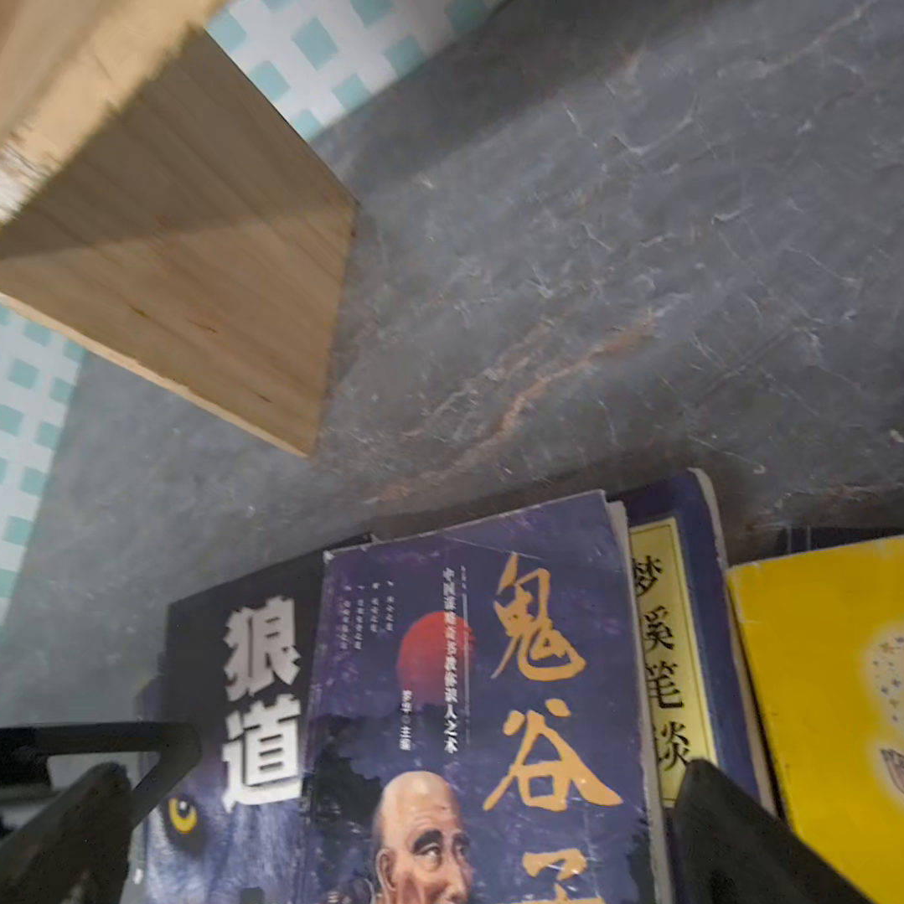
From the camera's point of view, which way should the gripper move to get away from the wolf-eye book at (249, 695), right or left?
=> right
If the arm slides the wolf-eye book at (249, 695) to the right in the image, does that move it away from or toward the robed-man book at (483, 695)?
=> toward
If the navy book at (671, 646) were reflected across the gripper in the camera view, which side of the gripper would it end up on, left or right?
=> left
Which edge of the navy book at (671, 646), left or right as the camera sees it, should a person grab to hold it at the end nearest the gripper?
=> left
Suppose the navy book at (671, 646) and the wolf-eye book at (249, 695) were shifted, keeping their distances from the camera, so it looked straight through both. Which would be at the back, the wolf-eye book at (249, 695) or the navy book at (671, 646)?
=> the wolf-eye book
